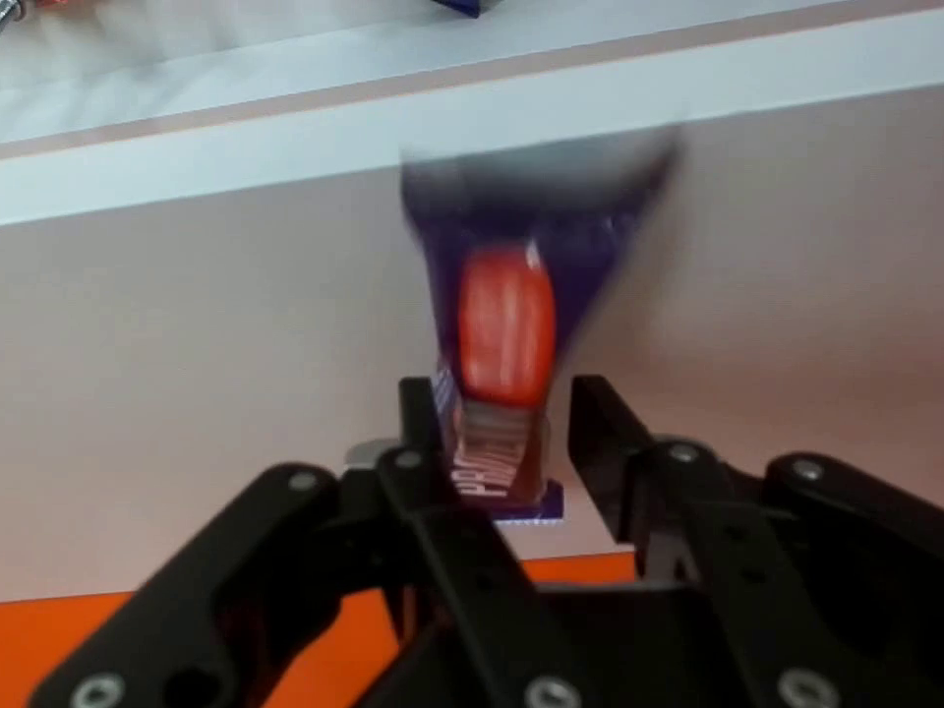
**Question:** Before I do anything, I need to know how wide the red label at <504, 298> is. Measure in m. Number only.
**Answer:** 0.02

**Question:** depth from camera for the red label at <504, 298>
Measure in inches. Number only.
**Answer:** 6

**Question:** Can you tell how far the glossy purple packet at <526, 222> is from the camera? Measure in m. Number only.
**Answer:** 0.15

